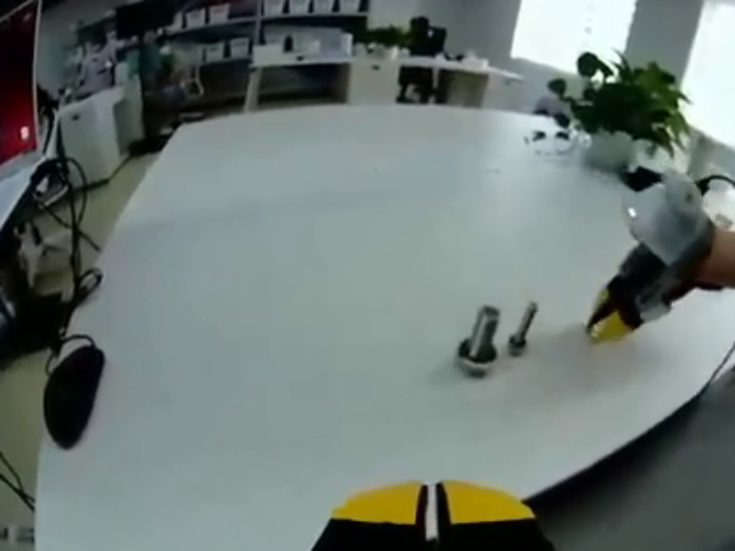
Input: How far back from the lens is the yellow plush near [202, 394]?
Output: Yellow plush not visible.
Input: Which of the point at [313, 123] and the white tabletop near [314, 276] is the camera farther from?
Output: The point at [313, 123].
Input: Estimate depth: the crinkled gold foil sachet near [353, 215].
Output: No crinkled gold foil sachet in this image.
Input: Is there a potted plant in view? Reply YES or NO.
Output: YES.
